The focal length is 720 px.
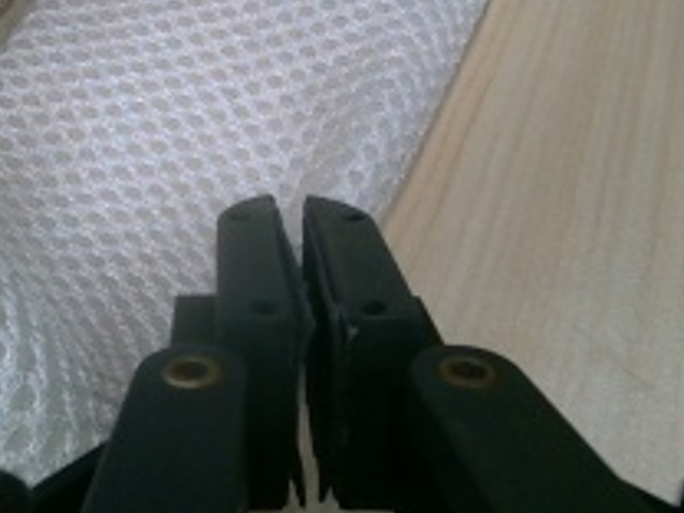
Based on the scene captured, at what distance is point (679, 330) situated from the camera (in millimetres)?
136

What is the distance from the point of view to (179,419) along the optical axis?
0.061 metres

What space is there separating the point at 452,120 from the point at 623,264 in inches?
1.57

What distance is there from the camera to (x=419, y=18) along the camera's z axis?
0.478 ft

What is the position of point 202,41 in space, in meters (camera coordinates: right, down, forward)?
(-0.028, -0.043, 0.137)

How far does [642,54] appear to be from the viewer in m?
0.158

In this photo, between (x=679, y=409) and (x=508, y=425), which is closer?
(x=508, y=425)

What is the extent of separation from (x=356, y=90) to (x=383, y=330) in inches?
2.94

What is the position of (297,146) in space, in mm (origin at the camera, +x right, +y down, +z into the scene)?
(-8, -20, 131)

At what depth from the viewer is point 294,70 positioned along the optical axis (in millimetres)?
138

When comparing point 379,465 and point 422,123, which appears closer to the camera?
point 379,465

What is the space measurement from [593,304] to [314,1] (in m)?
0.078

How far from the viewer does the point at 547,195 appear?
13.9 centimetres

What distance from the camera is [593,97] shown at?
15.1cm

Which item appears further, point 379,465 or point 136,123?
point 136,123

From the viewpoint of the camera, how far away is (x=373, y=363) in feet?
0.245

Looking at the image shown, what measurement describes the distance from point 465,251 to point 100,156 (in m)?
0.067

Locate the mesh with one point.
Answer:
[182,31]
